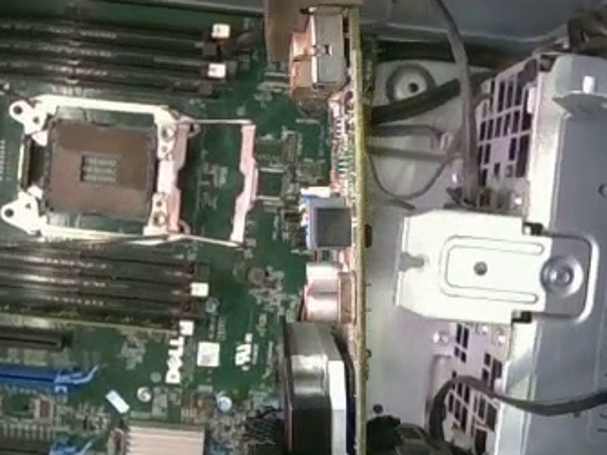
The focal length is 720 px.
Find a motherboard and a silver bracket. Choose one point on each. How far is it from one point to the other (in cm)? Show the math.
Motherboard: at (77, 211), depth ≈ 38.7 cm
Silver bracket: at (472, 265), depth ≈ 31.4 cm
Gap in the image plane ≈ 19.6 cm
Depth gap = 38.7 − 31.4 = 7.3 cm
Total distance = √(gap in the image plane² + depth gap²) = √(19.6² + 7.3²) = 20.9 cm
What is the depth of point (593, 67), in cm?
31.2
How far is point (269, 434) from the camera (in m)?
0.14
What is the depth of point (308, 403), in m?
0.14
